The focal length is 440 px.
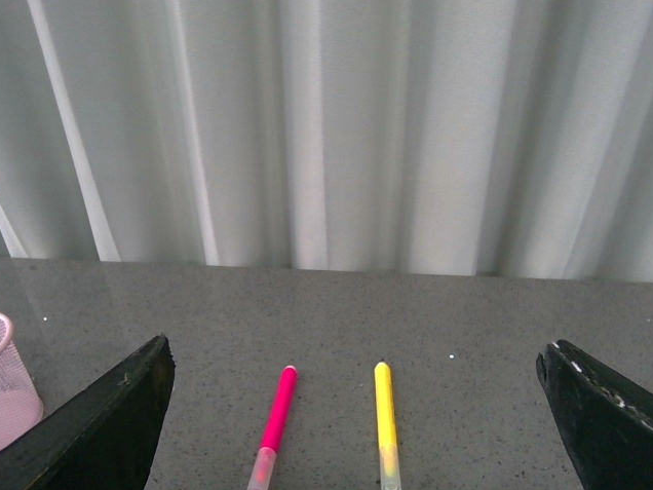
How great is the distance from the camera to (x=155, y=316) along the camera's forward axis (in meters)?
0.54

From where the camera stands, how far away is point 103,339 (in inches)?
19.93

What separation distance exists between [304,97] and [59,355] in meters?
0.41

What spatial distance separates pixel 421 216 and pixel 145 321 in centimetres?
38.5

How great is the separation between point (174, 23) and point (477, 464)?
54.0cm

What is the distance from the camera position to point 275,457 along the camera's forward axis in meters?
0.36

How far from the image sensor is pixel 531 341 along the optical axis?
49.9 cm

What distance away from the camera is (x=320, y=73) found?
1.664 ft

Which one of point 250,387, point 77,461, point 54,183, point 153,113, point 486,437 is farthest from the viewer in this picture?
point 54,183

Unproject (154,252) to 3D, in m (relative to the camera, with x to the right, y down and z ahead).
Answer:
(-0.270, 0.011, 0.685)

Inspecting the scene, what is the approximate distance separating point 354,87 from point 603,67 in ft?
0.89

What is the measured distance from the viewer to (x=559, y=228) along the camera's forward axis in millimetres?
594

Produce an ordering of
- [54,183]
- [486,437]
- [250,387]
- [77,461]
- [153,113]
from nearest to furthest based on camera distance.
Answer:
[77,461]
[486,437]
[250,387]
[153,113]
[54,183]

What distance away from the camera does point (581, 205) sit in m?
0.57

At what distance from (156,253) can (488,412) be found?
1.713 feet

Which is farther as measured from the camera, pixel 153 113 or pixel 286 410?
pixel 153 113

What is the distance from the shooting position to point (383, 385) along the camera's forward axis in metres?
0.42

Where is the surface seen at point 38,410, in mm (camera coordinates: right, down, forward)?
(-268, 154, 401)

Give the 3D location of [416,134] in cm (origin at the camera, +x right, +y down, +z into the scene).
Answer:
(11.3, -14.0, 56.5)

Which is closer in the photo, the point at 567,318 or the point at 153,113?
the point at 567,318

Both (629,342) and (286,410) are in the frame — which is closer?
(286,410)

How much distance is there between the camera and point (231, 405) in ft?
1.37

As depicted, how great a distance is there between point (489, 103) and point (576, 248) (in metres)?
0.24
